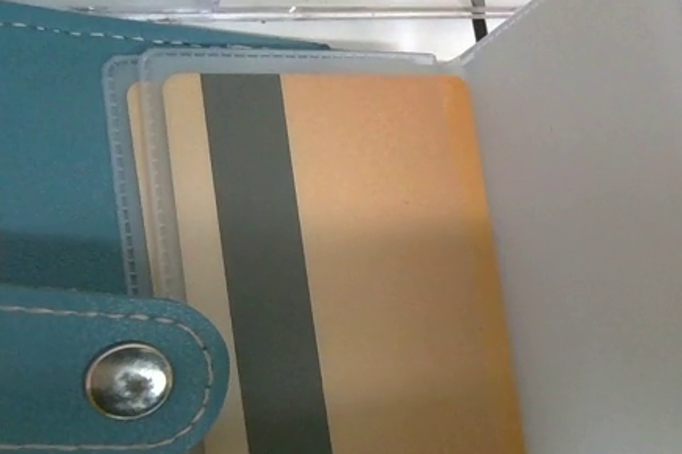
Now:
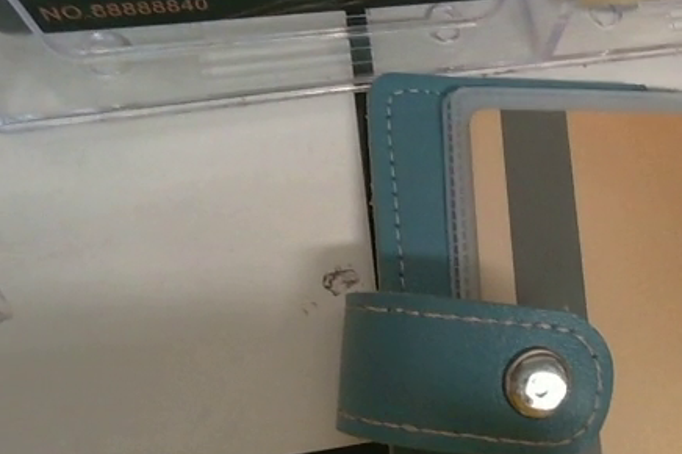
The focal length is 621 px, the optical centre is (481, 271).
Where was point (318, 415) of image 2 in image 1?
out of view
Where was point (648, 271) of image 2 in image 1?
[315, 246]
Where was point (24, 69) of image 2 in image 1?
out of view
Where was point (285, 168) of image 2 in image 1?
out of view
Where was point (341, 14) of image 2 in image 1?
out of view
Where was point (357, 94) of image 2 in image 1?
out of view
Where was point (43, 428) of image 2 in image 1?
out of view
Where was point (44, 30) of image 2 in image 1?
out of view
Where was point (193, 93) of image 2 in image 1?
out of view
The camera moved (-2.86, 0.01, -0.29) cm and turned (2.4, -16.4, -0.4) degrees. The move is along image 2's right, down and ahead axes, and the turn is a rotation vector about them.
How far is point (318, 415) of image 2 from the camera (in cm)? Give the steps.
Match in image 1: out of view, so can't triangulate
Estimated depth ≈ 10.5 cm
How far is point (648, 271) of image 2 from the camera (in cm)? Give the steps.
Match in image 1: (315, 246)
Lens distortion: small
Without the rotation = (315, 246) rotated by (-2.4, 16.4, 0.4) degrees = (497, 272)
Parallax in x = 497 − 648 = -151 px
Pixels from centre = 497 − 481 = 16 px
Depth = (focal length × move right − pixels from centre × move ahead) ÷ parallax = (621 × (-2.86) − 16 × (-0.29)) ÷ (-151) = (-1776.06 − (-4.64)) ÷ (-151) = -1771.42 ÷ (-151) = 11.7 cm
